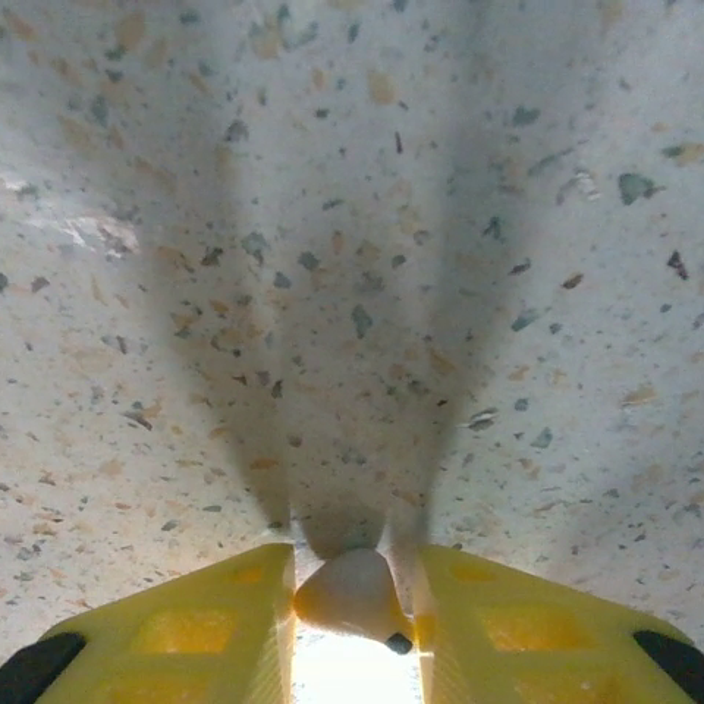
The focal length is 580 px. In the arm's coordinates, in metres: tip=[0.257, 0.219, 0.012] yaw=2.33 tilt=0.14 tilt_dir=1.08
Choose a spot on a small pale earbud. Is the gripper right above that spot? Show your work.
Small pale earbud: pixel (346, 590)
Where the gripper would land: (353, 571)
Gap right in the image ~ -0.002 m
Gap up in the image ~ 0.007 m, after correcting for the viewing angle (in raw pixels, the point is below the landing spot)
Image right, in the arm's axes = (cos(yaw), sin(yaw)) = (cos(2.33), sin(2.33)) = (-0.688, 0.725)
Image up, in the arm's axes = (-sin(yaw), cos(yaw)) = (-0.725, -0.688)
Move = gap right * image right + gap up * image up = -0.002 * (-0.688, 0.725) + 0.007 * (-0.725, -0.688) = (-0.004, -0.006) m
Goal = tip + move = (0.257, 0.219) + (-0.004, -0.006) = (0.253, 0.213) m
Distance to move = sqrt((-0.004)**2 + (-0.006)**2) = 0.007 m
Lined up (within 0.02 m)? 0.007 < 0.02, so yes
